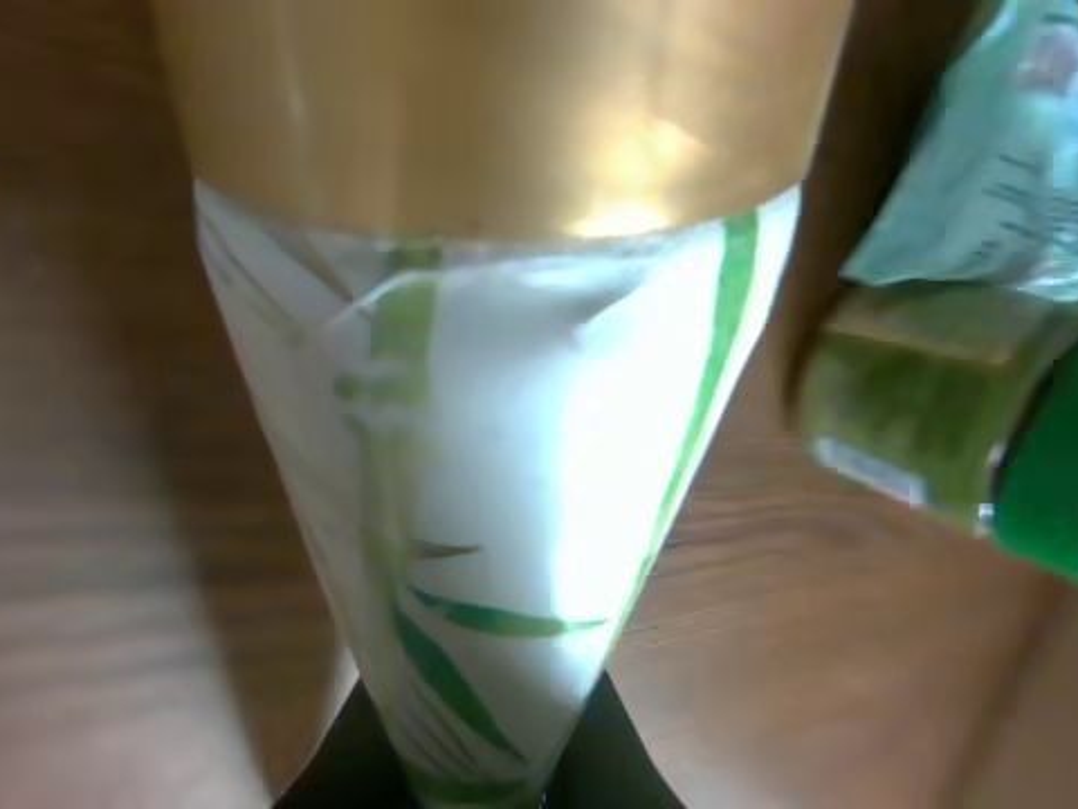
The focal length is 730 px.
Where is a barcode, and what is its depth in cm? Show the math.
Pixel: (850, 461)
Endpoints: (814, 445), (924, 495)
Apparent span = √((924 − 814)² + (495 − 445)²) = 121 px
Actual span ≈ 3.6 cm
Depth = focal length × actual span ÷ apparent span = 730 × 3.6 ÷ 121 = 21.7 cm
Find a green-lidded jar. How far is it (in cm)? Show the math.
Pixel: (996, 403)
Endpoints: (970, 531), (1032, 298)
Apparent span = √((1032 − 970)² + (531 − 298)²) = 241 px
Actual span ≈ 6.2 cm
Depth = focal length × actual span ÷ apparent span = 730 × 6.2 ÷ 241 = 18.8 cm
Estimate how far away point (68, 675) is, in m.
0.130
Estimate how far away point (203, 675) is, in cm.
14.6
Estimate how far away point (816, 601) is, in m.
0.305
